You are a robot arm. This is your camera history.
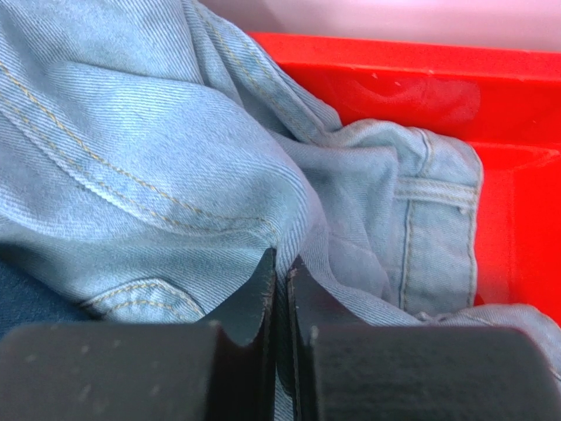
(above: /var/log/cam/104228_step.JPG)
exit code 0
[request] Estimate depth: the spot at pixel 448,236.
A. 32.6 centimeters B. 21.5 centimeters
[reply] B.
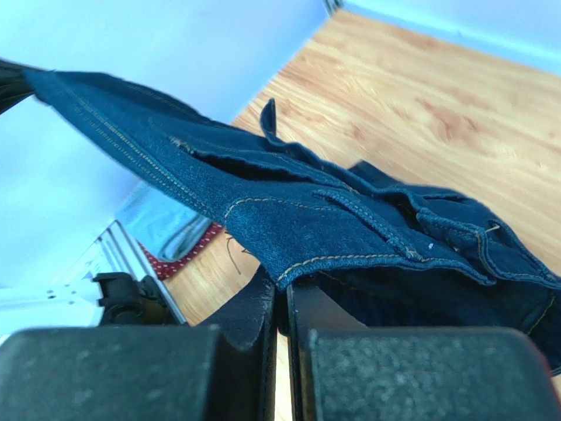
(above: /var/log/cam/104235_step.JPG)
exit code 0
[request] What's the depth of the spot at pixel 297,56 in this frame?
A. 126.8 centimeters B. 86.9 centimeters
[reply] B.
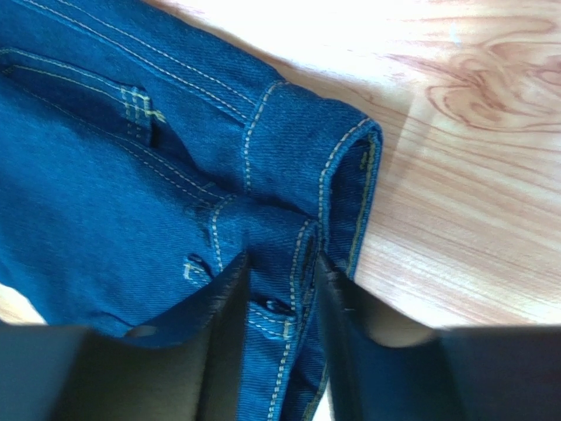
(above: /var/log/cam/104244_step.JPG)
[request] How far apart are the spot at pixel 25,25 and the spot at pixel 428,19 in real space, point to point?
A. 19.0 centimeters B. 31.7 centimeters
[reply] A.
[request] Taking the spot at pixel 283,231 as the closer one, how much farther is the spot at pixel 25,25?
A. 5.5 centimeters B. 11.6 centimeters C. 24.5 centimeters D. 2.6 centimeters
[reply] A.
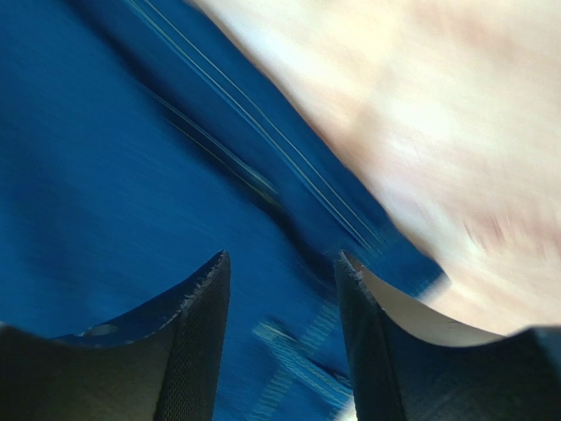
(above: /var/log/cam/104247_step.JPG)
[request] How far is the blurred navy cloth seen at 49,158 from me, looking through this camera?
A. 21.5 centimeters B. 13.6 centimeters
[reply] A.
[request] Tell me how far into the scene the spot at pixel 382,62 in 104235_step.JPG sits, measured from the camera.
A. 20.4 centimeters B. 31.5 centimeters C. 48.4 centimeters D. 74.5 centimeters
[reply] D.
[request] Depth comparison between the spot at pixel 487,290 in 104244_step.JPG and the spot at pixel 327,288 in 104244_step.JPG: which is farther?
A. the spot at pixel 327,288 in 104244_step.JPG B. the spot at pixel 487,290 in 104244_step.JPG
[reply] B.
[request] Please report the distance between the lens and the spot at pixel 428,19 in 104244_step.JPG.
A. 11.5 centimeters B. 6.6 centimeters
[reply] A.
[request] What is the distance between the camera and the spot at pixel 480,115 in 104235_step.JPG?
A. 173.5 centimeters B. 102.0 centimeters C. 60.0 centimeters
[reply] C.
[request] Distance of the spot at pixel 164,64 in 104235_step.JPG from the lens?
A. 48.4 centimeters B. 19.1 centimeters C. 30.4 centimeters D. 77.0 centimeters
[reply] D.
